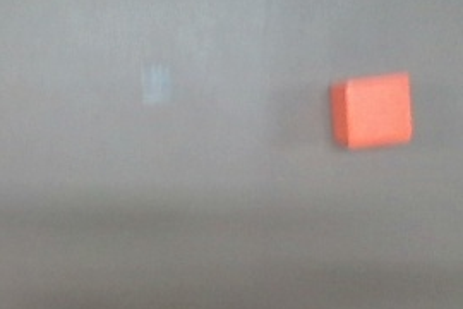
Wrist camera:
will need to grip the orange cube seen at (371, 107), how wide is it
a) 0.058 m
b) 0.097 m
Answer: a
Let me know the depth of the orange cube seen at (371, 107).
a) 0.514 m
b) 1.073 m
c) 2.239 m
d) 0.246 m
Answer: a
